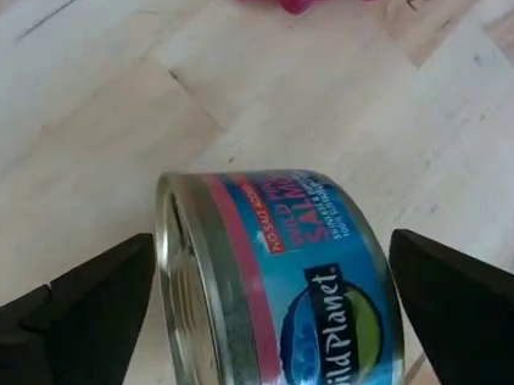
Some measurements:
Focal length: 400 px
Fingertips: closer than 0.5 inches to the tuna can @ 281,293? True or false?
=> false
